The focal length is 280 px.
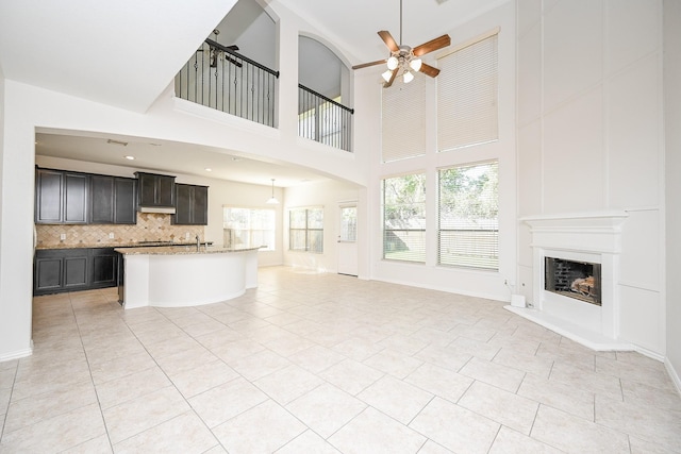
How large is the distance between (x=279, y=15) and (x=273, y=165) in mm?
2812

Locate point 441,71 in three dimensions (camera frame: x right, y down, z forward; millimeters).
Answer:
(2073, -3202, 5688)

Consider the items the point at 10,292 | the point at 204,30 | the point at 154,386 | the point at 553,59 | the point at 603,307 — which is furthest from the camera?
the point at 553,59

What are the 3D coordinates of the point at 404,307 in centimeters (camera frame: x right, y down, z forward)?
(104, 130, 445)

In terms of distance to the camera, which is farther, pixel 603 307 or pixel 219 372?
pixel 603 307

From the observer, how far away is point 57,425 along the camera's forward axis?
1781mm

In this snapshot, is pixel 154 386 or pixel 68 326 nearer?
pixel 154 386

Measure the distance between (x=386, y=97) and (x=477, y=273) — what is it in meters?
4.55

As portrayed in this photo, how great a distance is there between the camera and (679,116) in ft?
7.97

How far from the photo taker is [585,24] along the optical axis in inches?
138

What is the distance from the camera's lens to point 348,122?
269 inches

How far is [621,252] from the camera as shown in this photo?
3.10m

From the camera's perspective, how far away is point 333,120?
6969 mm

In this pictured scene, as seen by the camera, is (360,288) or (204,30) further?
(360,288)

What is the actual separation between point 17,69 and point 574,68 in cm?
611

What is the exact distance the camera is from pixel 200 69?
635 centimetres

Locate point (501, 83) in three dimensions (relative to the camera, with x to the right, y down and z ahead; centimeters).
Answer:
(286, -255, 489)

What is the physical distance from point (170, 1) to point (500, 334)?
432 cm

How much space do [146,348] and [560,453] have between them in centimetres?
359

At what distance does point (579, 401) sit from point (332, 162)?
16.9 ft

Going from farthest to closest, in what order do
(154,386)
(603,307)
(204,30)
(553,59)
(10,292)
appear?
(553,59)
(603,307)
(10,292)
(154,386)
(204,30)

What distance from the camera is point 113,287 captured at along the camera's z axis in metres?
5.96

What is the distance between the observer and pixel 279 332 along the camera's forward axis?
3375mm
